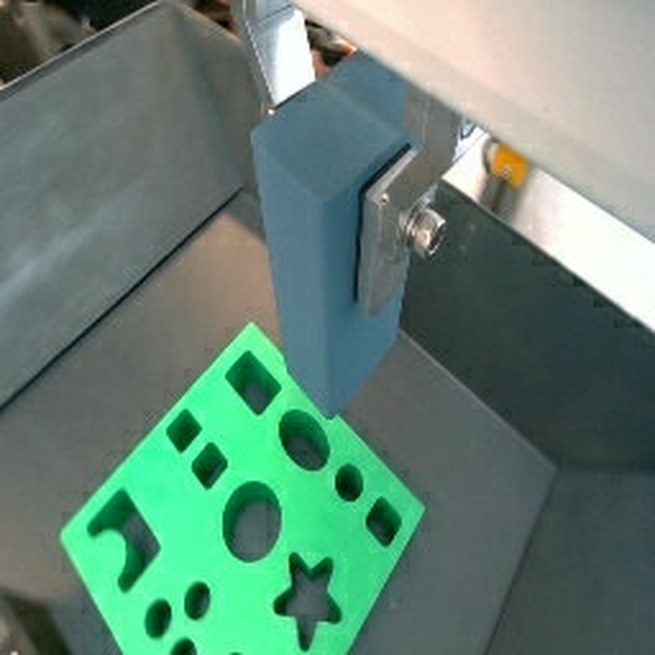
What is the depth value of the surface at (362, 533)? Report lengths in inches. 13.8 inches
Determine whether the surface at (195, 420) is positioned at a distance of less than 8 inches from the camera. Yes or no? no
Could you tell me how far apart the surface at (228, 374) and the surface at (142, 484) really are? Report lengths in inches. 4.4 inches
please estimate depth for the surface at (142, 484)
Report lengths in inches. 14.3 inches
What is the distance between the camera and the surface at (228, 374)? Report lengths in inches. 16.5 inches
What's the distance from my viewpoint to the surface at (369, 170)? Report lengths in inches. 4.5 inches
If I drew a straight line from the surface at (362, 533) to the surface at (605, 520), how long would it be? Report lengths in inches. 8.8 inches
